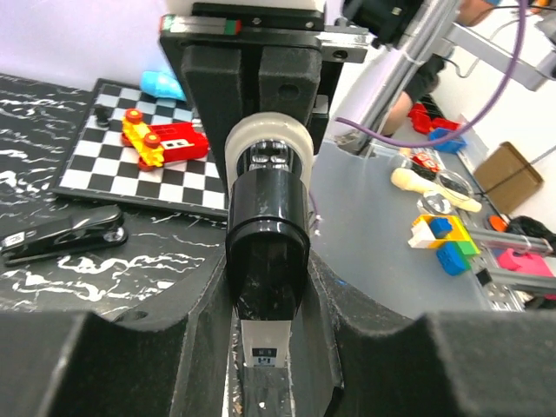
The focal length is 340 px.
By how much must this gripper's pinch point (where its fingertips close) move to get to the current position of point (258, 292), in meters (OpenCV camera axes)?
(-0.003, 0.010, -0.029)

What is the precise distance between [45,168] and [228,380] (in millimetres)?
607

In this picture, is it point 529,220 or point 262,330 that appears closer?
point 262,330

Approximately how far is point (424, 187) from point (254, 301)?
757 millimetres

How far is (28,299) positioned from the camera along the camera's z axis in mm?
419

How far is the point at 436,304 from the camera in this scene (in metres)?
0.623

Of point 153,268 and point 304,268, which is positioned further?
point 153,268

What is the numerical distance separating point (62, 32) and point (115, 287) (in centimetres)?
50.3

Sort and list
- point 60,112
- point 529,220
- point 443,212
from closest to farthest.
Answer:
point 60,112, point 443,212, point 529,220

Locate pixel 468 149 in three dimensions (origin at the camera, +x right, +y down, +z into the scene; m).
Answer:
(1.540, -0.480, 2.636)

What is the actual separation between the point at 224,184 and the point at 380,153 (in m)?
0.784

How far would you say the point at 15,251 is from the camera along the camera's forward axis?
0.423 m

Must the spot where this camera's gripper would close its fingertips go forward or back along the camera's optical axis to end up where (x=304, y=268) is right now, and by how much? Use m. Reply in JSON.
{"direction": "back", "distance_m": 0.031}

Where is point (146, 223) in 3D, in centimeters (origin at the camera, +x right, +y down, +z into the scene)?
(-19.8, 2.0, 53.7)

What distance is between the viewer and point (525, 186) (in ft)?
6.973

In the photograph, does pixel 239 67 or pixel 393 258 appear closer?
pixel 239 67

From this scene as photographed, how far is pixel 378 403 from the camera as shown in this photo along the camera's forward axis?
30 mm

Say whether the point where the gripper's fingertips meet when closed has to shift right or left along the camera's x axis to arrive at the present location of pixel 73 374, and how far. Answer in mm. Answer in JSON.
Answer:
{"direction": "left", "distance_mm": 16}

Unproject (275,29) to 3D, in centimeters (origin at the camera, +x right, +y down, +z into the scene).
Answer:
(0.2, -6.9, 12.8)

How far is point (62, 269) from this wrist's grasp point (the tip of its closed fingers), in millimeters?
418

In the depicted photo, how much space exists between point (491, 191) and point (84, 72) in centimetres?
254.4

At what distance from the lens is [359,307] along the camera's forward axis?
3.18 inches

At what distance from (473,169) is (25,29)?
277.9 cm

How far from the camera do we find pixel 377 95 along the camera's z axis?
29.45 inches

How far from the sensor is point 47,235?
0.431 m

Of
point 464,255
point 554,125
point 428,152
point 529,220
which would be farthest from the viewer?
point 554,125

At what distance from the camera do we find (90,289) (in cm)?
44.9
